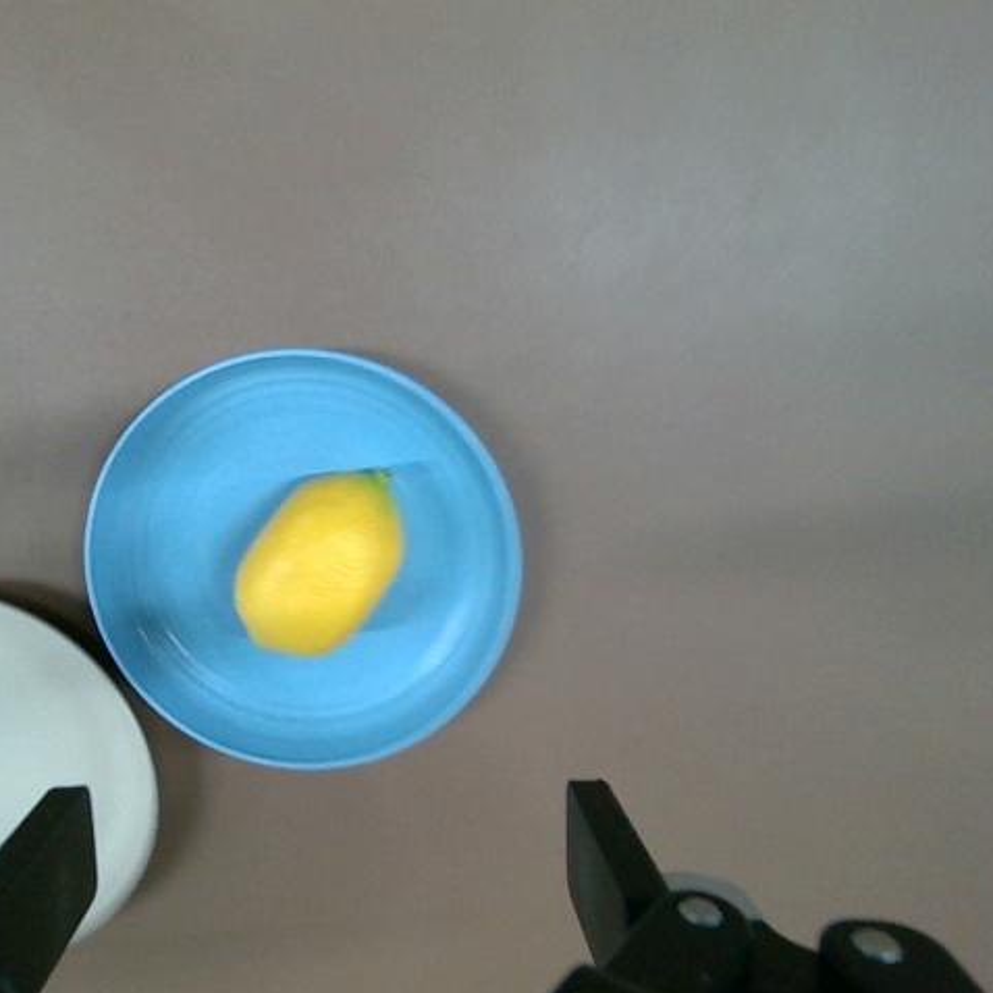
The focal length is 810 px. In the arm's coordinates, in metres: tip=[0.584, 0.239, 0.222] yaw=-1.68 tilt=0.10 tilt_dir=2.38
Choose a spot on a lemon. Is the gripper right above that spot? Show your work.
Lemon: at (323, 561)
Going straight down, the gripper lands at: (376, 579)
Gap right in the image ≈ -0.019 m
Gap up in the image ≈ 0.009 m
Image right, in the arm's axes = (cos(yaw), sin(yaw)) = (cos(-1.68), sin(-1.68)) = (-0.109, -0.994)
Image up, in the arm's axes = (-sin(yaw), cos(yaw)) = (0.994, -0.109)
Move = gap right × image right + gap up × image up = -0.019 × (-0.109, -0.994) + 0.009 × (0.994, -0.109) = (0.011, 0.018) m
New position = tip + move = (0.584, 0.239) + (0.011, 0.018) = (0.595, 0.257) m
Distance to move = √(0.011² + 0.018²) = 0.021 m
Lined up (within 0.02 m)? 0.021 ≥ 0.02, so no
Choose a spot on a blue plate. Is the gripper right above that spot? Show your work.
Blue plate: at (202, 468)
Going straight down, the gripper lands at: (376, 579)
Gap right in the image ≈ -0.081 m
Gap up in the image ≈ 0.035 m
Image right, in the arm's axes = (cos(yaw), sin(yaw)) = (cos(-1.68), sin(-1.68)) = (-0.109, -0.994)
Image up, in the arm's axes = (-sin(yaw), cos(yaw)) = (0.994, -0.109)
Move = gap right × image right + gap up × image up = -0.081 × (-0.109, -0.994) + 0.035 × (0.994, -0.109) = (0.044, 0.077) m
New position = tip + move = (0.584, 0.239) + (0.044, 0.077) = (0.628, 0.316) m
Distance to move = √(0.044² + 0.077²) = 0.089 m
Lined up (within 0.02 m)? 0.089 ≥ 0.02, so no
